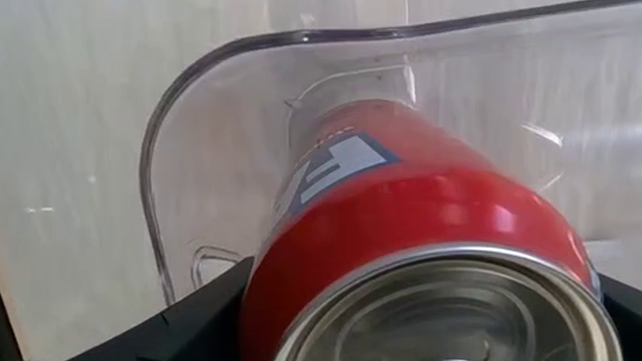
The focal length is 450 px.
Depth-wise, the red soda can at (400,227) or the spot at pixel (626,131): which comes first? red soda can at (400,227)
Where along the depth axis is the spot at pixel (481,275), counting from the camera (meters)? 0.064
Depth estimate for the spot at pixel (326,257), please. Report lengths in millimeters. 68
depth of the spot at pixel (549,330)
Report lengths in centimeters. 6.7
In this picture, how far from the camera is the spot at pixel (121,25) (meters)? 0.192
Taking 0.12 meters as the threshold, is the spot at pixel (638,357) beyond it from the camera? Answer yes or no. No
